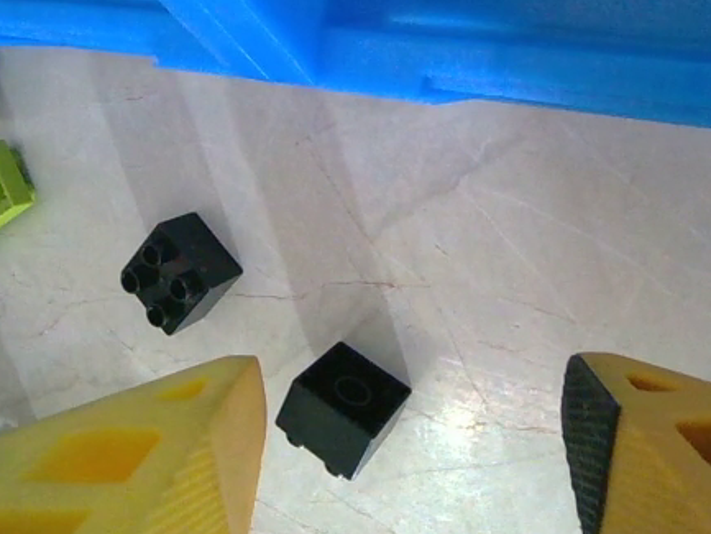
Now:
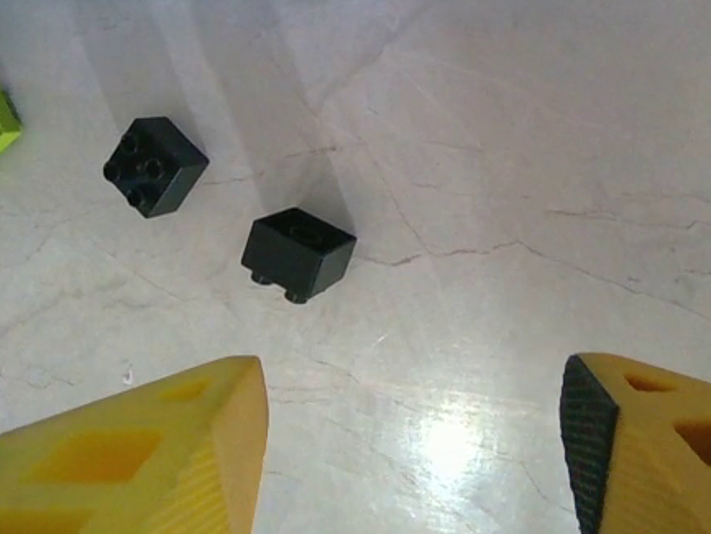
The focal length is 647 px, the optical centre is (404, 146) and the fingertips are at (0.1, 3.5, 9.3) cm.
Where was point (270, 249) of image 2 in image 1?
[311, 417]
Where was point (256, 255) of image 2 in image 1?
[295, 419]
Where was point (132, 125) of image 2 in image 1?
[155, 231]
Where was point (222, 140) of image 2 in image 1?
[259, 250]
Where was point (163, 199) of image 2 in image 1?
[188, 319]
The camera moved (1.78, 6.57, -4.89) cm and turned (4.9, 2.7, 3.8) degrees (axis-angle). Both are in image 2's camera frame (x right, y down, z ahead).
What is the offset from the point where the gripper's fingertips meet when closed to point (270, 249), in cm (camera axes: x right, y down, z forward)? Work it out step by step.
In image 1: (311, 417)
Lens distortion: small
With the camera's turn undone = (311, 417) rotated by (-4.9, -2.7, -3.8) degrees = (296, 494)
Shift in y = 494 - 249 = 245 px
Pixels from centre = 494 - 146 = 348 px
Depth = (focal length · move down - pixels from centre · move ahead) / shift = (647 · 6.57 - 348 · (-4.89)) / 245 = (4250.79 - (-1701.72)) / 245 = 5952.51 / 245 = 24.3 cm
Right of the camera = (x - centre x) · depth / focal length = (270 - 404) · 24.3 / 647 = -5.0 cm
Down from the camera = (y - centre y) · depth / focal length = (249 - 146) · 24.3 / 647 = 3.9 cm
Offset = (right, down, depth) - fingertips = (-5.0, 3.9, 24.3) - (0.1, 3.5, 9.3) = (-5.1, 0.4, 15.0) cm
If I closed now, would that point be between the fingertips? no
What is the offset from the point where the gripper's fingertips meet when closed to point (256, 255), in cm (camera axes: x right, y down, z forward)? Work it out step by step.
In image 1: (295, 419)
Lens distortion: small
With the camera's turn undone = (295, 419) rotated by (-4.9, -2.7, -3.8) degrees = (279, 498)
Shift in y = 498 - 255 = 243 px
Pixels from centre = 498 - 146 = 352 px
Depth = (focal length · move down - pixels from centre · move ahead) / shift = (647 · 6.57 - 352 · (-4.89)) / 243 = (4250.79 - (-1721.28)) / 243 = 5972.07 / 243 = 24.6 cm
Right of the camera = (x - centre x) · depth / focal length = (256 - 404) · 24.6 / 647 = -5.6 cm
Down from the camera = (y - centre y) · depth / focal length = (255 - 146) · 24.6 / 647 = 4.1 cm
Offset = (right, down, depth) - fingertips = (-5.6, 4.1, 24.6) - (0.1, 3.5, 9.3) = (-5.7, 0.6, 15.3) cm
If I closed now, would that point be between the fingertips? no
